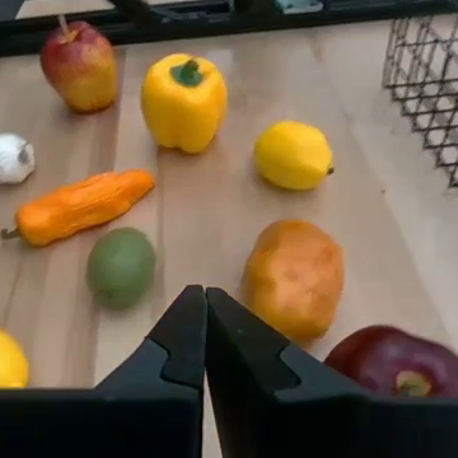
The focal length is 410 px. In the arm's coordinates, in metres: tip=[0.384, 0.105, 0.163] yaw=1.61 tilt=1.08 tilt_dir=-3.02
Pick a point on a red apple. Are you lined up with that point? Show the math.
Red apple: at (78, 59)
Spot straight below the gripper: (235, 454)
Gap right in the picture ≈ -0.114 m
Gap up in the picture ≈ 0.333 m
Picture right, in the arm's axes = (cos(yaw), sin(yaw)) = (cos(1.61), sin(1.61)) = (-0.039, 0.999)
Picture up, in the arm's axes = (-sin(yaw), cos(yaw)) = (-0.999, -0.039)
Move = gap right · picture right + gap up · picture up = -0.114 · (-0.039, 0.999) + 0.333 · (-0.999, -0.039) = (-0.328, -0.127) m
Goal = tip + move = (0.384, 0.105) + (-0.328, -0.127) = (0.056, -0.022) m
Length of the move = √((-0.328)² + (-0.127)²) = 0.352 m
Lined up (within 0.02 m)? 0.352 ≥ 0.02, so no
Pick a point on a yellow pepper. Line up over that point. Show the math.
Yellow pepper: at (185, 84)
Spot straight below the gripper: (235, 454)
Gap right in the picture ≈ -0.011 m
Gap up in the picture ≈ 0.263 m
Picture right, in the arm's axes = (cos(yaw), sin(yaw)) = (cos(1.61), sin(1.61)) = (-0.039, 0.999)
Picture up, in the arm's axes = (-sin(yaw), cos(yaw)) = (-0.999, -0.039)
Move = gap right · picture right + gap up · picture up = -0.011 · (-0.039, 0.999) + 0.263 · (-0.999, -0.039) = (-0.262, -0.021) m
Goal = tip + move = (0.384, 0.105) + (-0.262, -0.021) = (0.122, 0.084) m
Length of the move = √((-0.262)² + (-0.021)²) = 0.263 m
Already lined up (within 0.02 m)? 0.263 ≥ 0.02, so no
